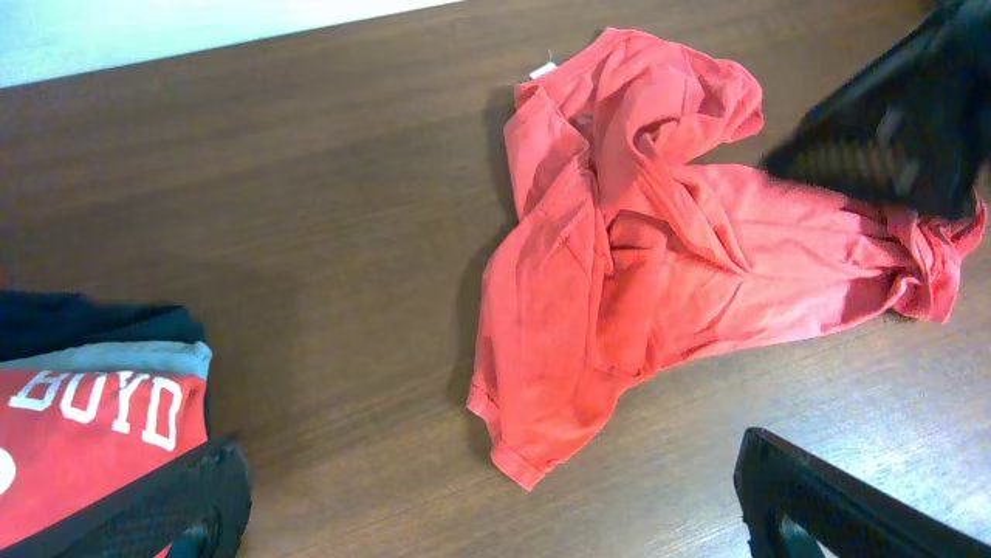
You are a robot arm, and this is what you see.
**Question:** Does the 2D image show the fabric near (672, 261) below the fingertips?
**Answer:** No.

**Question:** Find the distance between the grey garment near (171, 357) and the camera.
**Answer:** 0.346 m.

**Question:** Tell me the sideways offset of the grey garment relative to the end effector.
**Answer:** 0.226 m to the left.

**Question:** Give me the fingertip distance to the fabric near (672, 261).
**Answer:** 0.425 m.

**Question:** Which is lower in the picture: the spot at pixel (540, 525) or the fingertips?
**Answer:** The spot at pixel (540, 525).

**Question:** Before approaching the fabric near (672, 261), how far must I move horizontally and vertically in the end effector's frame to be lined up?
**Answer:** 0.168 m to the right, 0.124 m down.

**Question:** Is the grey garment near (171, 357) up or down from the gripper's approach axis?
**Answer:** Down.

